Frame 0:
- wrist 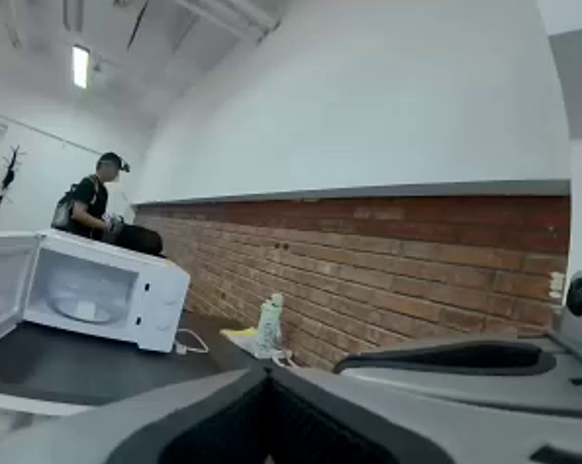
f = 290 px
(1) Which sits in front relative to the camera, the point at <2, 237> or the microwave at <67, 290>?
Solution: the point at <2, 237>
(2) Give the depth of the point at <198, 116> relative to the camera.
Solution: 277 cm
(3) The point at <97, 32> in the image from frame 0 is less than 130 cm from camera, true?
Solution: no
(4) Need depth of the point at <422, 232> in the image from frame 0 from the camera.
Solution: 92 cm
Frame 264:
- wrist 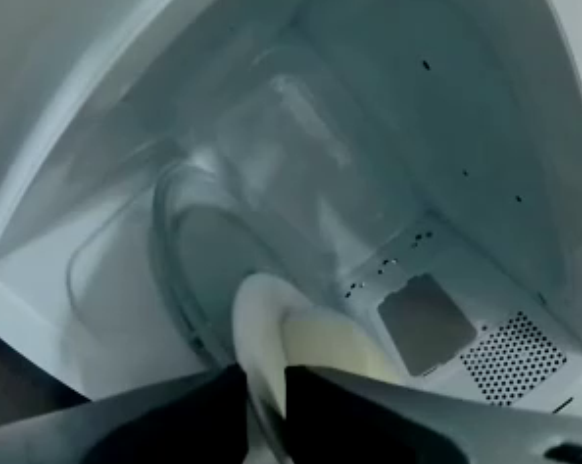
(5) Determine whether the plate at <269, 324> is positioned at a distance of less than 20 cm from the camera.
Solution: yes
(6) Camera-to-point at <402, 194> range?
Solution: 36 cm
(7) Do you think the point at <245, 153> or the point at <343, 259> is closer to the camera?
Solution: the point at <245, 153>
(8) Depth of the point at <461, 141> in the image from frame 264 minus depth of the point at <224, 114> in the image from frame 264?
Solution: -10 cm
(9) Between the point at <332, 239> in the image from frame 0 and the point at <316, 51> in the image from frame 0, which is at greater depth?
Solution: the point at <316, 51> in the image from frame 0
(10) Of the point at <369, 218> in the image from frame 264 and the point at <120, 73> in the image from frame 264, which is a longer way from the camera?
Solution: the point at <369, 218> in the image from frame 264
